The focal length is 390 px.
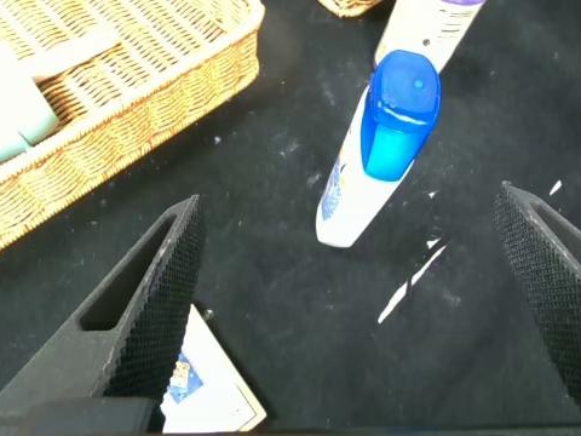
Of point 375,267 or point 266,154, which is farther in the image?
point 266,154

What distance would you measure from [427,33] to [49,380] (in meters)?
0.342

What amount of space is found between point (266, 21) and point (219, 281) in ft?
0.871

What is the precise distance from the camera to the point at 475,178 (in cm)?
35.2

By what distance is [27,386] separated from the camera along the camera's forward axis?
0.220ft

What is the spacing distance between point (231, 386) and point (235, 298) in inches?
2.44

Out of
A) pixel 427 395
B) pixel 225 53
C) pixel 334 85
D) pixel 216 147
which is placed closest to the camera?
pixel 427 395

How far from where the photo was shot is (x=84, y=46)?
33.7 cm

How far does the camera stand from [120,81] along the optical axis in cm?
34.2

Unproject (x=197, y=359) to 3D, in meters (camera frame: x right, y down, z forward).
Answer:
(-0.060, 0.092, 0.260)

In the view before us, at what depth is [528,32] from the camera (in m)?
0.428

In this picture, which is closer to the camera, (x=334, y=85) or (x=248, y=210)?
(x=248, y=210)

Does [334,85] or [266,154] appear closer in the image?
[266,154]

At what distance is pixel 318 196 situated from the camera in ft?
1.080

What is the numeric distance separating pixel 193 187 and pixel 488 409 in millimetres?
284

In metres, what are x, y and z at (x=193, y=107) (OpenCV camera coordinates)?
(-0.079, -0.091, 0.328)

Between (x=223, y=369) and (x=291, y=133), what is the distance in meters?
0.201

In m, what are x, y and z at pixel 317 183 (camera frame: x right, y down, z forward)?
(0.024, -0.029, 0.334)

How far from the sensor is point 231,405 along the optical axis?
0.252 meters

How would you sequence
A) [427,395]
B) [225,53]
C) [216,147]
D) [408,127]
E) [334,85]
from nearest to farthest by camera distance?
[408,127] < [427,395] < [225,53] < [216,147] < [334,85]

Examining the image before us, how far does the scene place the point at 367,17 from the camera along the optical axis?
0.411 m

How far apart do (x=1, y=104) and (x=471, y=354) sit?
1.227 ft

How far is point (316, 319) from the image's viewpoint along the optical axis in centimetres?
29.3
